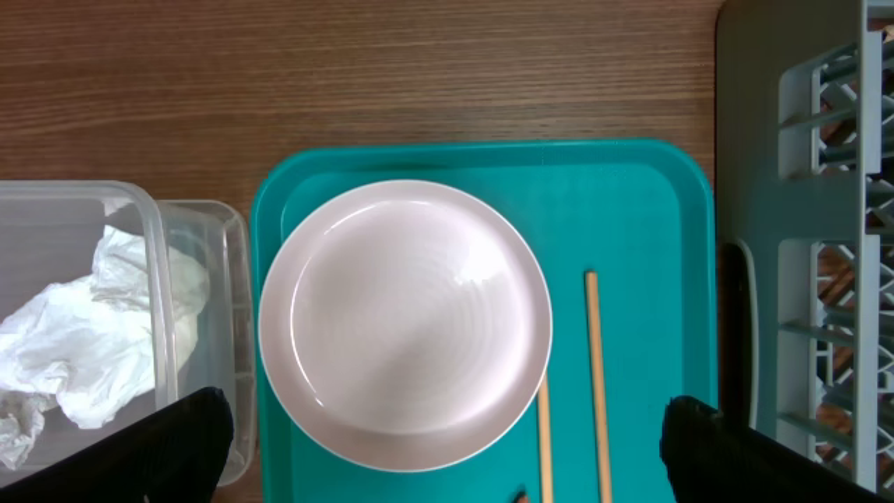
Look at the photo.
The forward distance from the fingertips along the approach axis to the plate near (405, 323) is 181 millimeters.
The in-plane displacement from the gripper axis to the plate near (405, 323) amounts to 28 millimeters to the left and 104 millimeters down.
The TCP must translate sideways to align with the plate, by 28 millimeters to the left.
